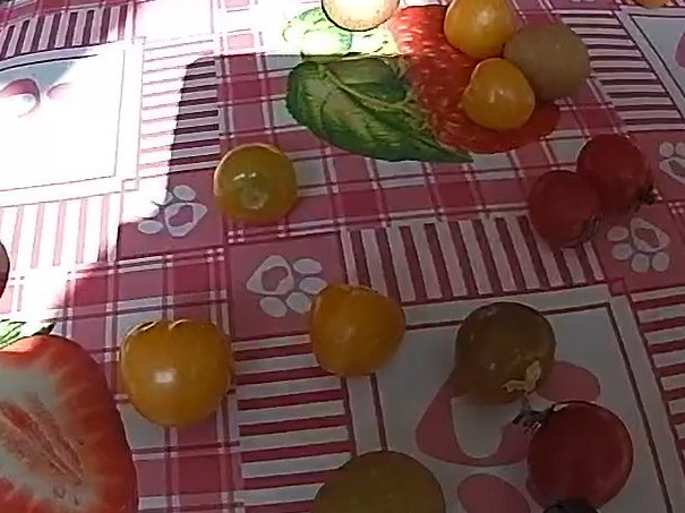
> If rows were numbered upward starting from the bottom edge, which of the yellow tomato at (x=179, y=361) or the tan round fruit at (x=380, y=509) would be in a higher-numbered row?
the yellow tomato
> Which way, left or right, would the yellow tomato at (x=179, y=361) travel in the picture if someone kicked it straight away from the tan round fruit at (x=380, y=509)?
left
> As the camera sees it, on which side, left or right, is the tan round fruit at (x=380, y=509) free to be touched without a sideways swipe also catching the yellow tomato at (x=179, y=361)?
right
